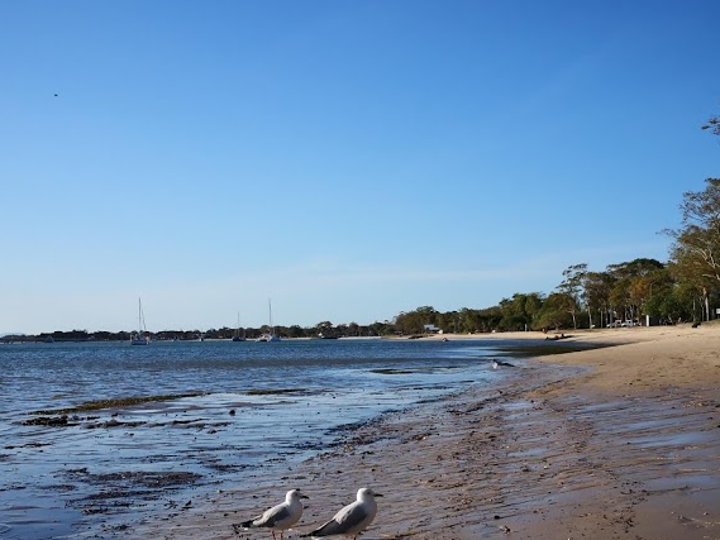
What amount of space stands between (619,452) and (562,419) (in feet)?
16.1

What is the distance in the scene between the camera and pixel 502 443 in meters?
12.6

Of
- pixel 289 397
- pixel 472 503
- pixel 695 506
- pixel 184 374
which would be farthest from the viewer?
pixel 184 374

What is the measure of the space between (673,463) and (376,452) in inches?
223

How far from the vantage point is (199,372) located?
5183 cm

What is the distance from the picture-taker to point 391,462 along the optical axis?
1184 centimetres

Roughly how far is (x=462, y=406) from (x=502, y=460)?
10.0 meters

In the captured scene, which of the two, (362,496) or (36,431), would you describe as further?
(36,431)

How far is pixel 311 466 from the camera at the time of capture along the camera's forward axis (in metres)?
12.1

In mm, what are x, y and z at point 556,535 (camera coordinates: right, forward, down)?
(1669, 6225, 2270)

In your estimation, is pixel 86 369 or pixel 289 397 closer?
pixel 289 397

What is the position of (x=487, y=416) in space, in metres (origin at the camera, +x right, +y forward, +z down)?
(2.99, 17.26, 3.46)

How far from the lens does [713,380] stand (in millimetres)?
18877

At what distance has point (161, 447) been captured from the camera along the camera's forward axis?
15.1 m

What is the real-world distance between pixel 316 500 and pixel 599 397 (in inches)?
449

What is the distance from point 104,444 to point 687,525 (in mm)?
12702

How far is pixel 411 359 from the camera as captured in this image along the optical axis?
65908mm

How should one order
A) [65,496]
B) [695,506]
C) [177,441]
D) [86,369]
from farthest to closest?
[86,369], [177,441], [65,496], [695,506]

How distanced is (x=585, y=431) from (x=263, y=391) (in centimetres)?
1987

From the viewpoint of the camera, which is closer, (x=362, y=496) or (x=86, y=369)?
(x=362, y=496)

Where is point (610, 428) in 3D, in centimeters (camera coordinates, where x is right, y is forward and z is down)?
(432, 1271, 274)

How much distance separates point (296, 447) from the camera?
14600 mm

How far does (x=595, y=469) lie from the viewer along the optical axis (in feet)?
29.8
